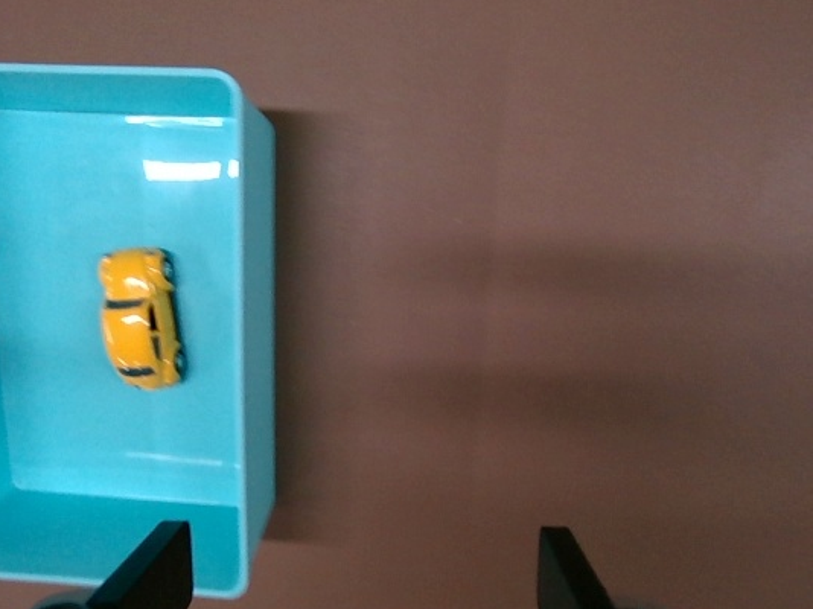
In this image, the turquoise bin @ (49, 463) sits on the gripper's left.
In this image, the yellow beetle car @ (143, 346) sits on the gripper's left.
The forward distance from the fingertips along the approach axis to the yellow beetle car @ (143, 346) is 25.4 cm.
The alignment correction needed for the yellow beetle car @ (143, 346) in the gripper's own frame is 17.4 cm to the left and 3.3 cm up.
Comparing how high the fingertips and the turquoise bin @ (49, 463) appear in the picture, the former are lower.
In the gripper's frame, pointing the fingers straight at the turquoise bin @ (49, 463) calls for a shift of 28.2 cm to the left and 6.9 cm down.
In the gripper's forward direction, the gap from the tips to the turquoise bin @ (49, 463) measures 31.2 cm.
